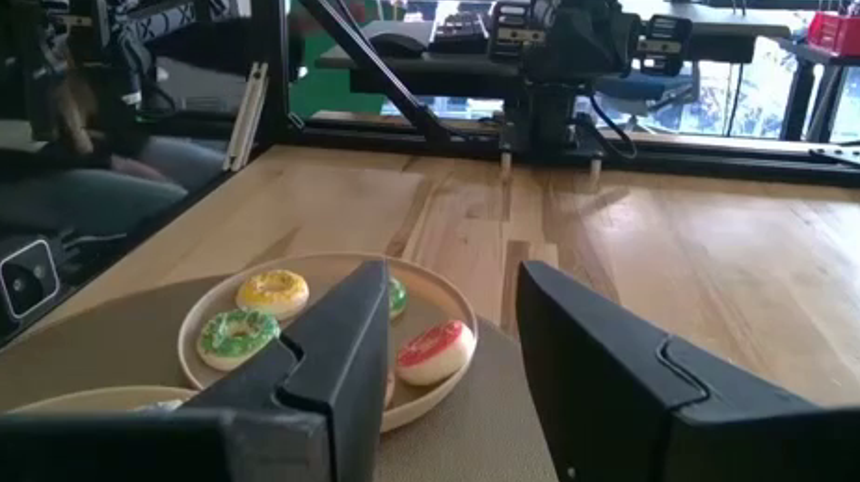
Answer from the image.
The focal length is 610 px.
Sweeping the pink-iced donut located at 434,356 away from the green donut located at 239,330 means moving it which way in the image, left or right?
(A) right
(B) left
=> A
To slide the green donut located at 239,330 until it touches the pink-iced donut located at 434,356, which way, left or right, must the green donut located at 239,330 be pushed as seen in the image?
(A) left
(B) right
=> B
